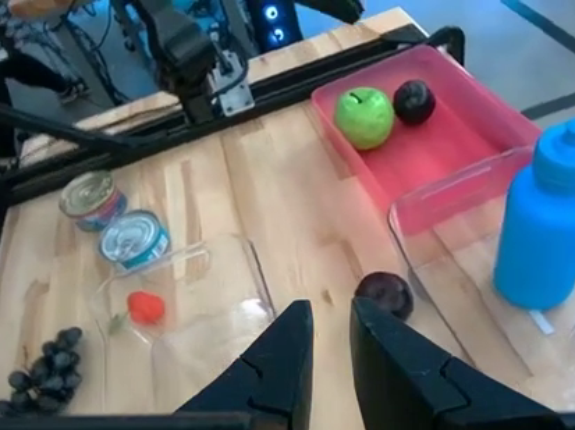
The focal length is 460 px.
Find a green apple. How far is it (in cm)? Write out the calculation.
Location: (364, 109)
Edge pixels: (364, 88), (364, 149)
Span in the image = 149 - 88 = 61 px
True span: about 7.8 cm
Depth = focal length * true span / span in the image = 460 * 7.8 / 61 = 58.8 cm
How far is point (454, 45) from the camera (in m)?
0.709
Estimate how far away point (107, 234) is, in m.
0.593
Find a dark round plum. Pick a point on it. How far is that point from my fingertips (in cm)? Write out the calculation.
Where the fingertips would meet: at (339, 324), depth: about 10.9 cm
Dark round plum: at (383, 285), depth: about 43.8 cm
Forward = object depth - fingertip depth = 43.8 - 10.9 = 32.9 cm
Right of the fingertips: about 7.4 cm
Down from the fingertips: about 1.9 cm
Total distance = sqrt(forward^2 + right^2 + down^2) = sqrt(32.9^2 + 7.4^2 + 1.9^2) = 33.8 cm
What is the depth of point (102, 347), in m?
0.529
